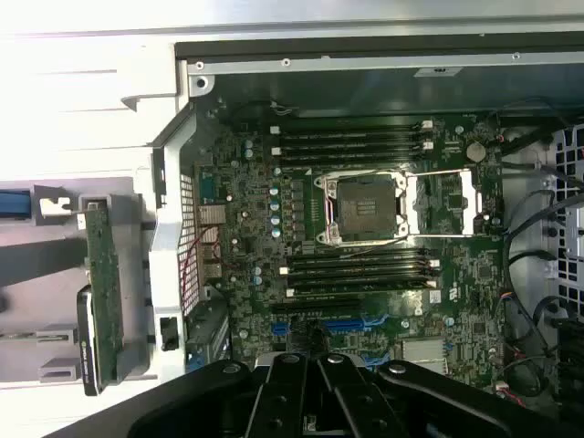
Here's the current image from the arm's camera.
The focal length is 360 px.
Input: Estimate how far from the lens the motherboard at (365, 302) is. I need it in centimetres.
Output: about 36.5 cm
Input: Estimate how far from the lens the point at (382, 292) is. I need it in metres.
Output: about 0.365 m
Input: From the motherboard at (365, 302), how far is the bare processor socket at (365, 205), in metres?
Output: about 0.098 m
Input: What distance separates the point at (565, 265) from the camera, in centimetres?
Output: about 37.0 cm
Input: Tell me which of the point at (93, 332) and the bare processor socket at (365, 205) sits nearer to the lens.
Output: the point at (93, 332)
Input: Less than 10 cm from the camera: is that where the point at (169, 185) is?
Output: no
